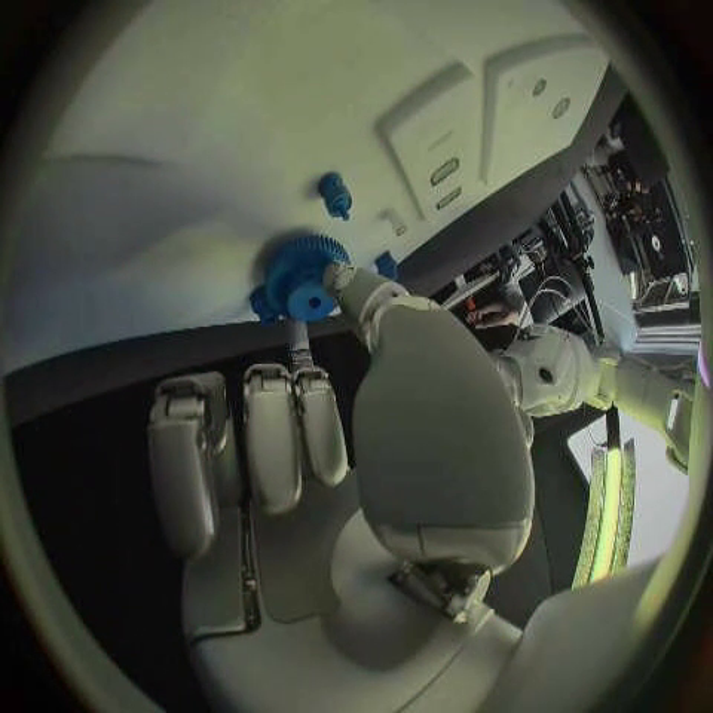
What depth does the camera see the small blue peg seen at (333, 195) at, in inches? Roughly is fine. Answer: About 3 in.
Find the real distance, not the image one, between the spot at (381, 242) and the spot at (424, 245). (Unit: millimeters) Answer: About 89 mm.
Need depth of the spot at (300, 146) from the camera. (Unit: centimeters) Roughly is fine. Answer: About 6 cm.
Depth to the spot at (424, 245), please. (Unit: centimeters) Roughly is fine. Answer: About 23 cm.
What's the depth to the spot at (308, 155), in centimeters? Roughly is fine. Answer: About 7 cm.
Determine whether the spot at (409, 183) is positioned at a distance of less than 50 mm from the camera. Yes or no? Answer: No.
